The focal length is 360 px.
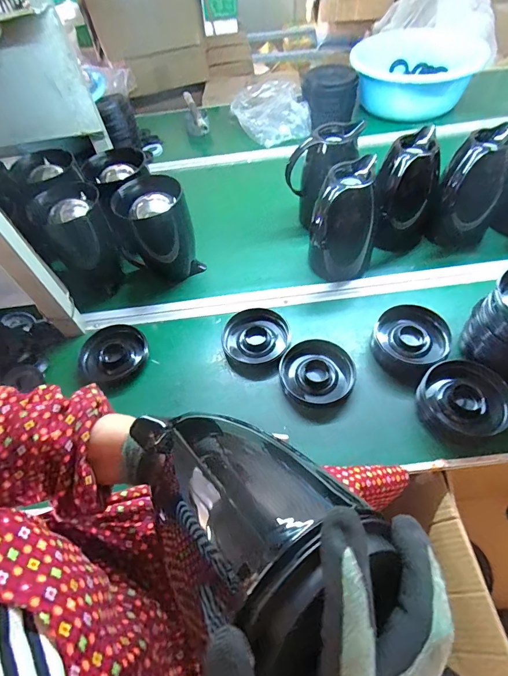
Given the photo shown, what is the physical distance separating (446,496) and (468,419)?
11.7cm

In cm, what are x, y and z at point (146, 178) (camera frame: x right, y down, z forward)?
(-20.9, -30.9, 69.1)

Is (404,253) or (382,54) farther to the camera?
(382,54)

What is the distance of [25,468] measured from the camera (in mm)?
328

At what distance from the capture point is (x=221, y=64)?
5.412ft

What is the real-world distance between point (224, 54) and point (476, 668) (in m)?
2.20

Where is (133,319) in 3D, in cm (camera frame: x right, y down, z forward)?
(-24.4, -3.8, 72.1)

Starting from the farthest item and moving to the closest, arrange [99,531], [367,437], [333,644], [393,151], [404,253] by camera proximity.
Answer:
1. [404,253]
2. [393,151]
3. [367,437]
4. [99,531]
5. [333,644]

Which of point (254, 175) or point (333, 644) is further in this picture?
point (254, 175)

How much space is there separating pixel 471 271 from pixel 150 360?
649mm

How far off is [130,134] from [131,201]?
0.49m

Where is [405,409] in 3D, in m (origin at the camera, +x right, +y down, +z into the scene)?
(0.248, 0.118, 0.583)

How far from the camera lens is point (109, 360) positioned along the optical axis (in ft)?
2.14

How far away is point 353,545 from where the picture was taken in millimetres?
164

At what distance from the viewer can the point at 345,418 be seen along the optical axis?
22.41 inches

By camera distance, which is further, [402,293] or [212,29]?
[212,29]

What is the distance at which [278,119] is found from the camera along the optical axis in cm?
106.4

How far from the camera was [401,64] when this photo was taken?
3.895 ft

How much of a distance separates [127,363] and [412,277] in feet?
1.90

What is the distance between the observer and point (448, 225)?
0.76m

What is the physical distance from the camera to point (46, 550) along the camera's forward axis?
0.818ft

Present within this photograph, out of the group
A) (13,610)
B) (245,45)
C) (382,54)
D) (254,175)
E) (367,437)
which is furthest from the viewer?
(245,45)

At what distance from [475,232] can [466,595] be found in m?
0.66
